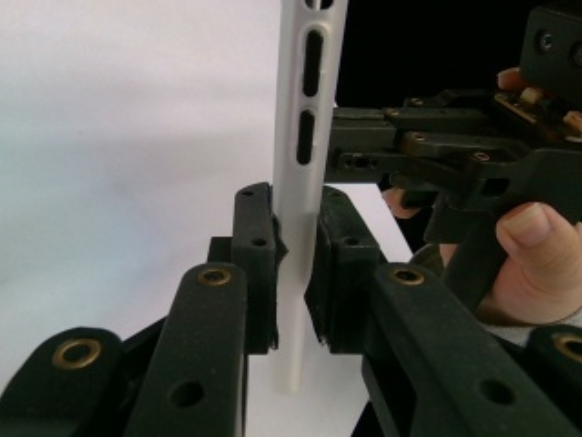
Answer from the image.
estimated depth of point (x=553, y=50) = 6 in
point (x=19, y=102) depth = 7 in
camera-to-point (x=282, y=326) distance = 4 in
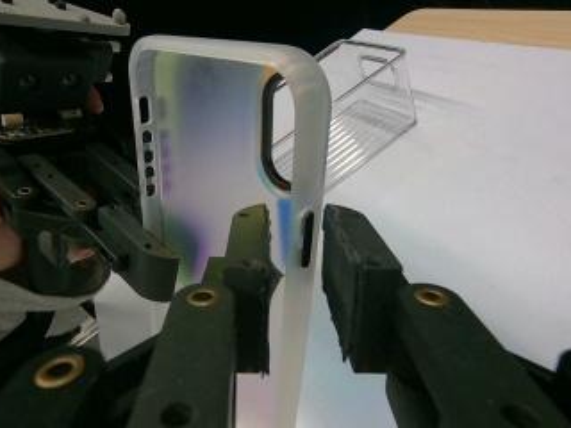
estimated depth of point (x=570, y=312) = 8 in
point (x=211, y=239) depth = 7 in
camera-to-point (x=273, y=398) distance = 6 in
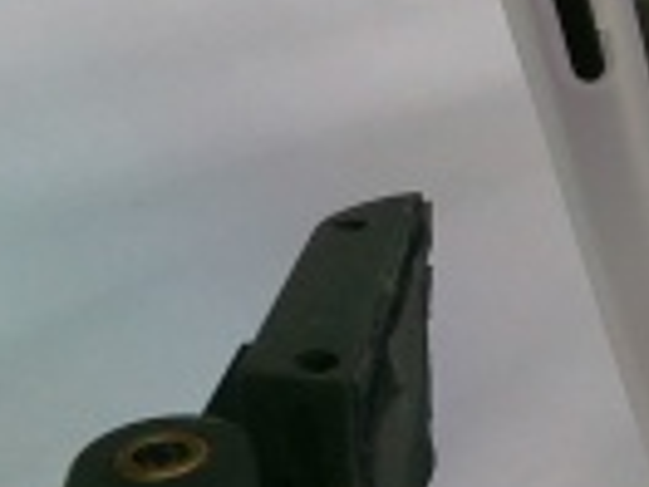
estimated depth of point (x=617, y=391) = 11 in
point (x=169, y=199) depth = 10 in
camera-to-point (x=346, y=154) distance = 11 in
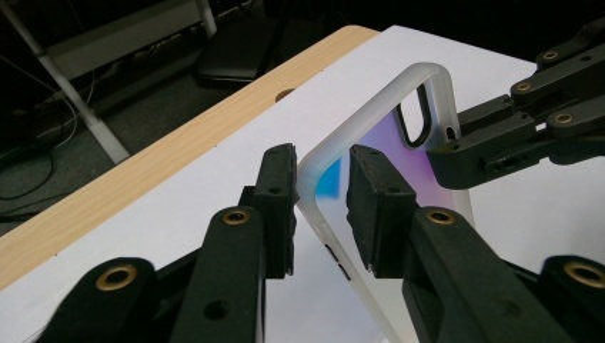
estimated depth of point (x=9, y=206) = 47 in
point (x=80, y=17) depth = 53 in
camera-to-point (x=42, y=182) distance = 50 in
